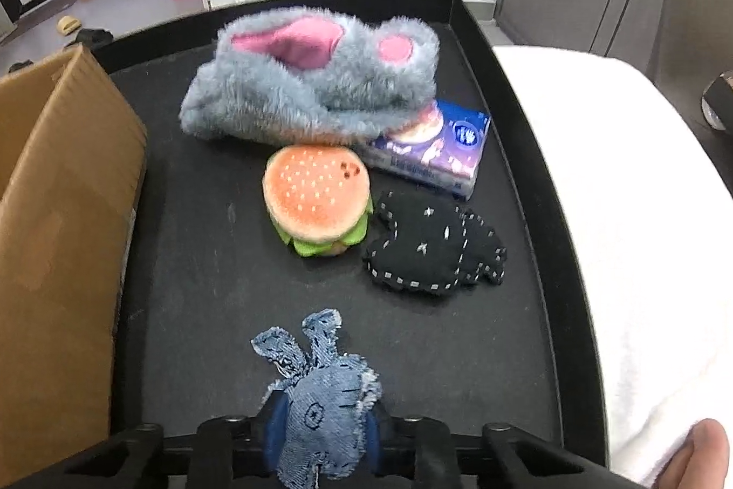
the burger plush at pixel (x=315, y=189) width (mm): 46
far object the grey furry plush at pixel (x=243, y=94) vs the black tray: black tray
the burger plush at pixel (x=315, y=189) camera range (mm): 170
